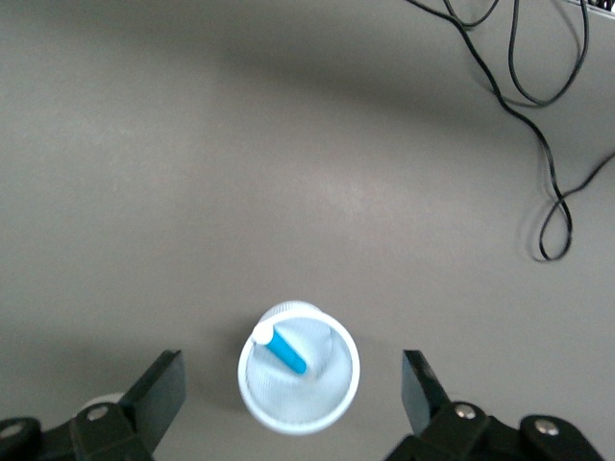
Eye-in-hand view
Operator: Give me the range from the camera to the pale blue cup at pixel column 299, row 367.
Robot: The depth is 31.7 centimetres.
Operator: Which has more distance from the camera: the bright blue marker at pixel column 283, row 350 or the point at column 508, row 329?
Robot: It would be the point at column 508, row 329.
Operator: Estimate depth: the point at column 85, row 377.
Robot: Looks like 34.4 centimetres.
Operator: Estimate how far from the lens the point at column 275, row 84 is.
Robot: Around 38.9 centimetres.
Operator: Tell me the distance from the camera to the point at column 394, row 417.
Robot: Somewhere near 37.6 centimetres.
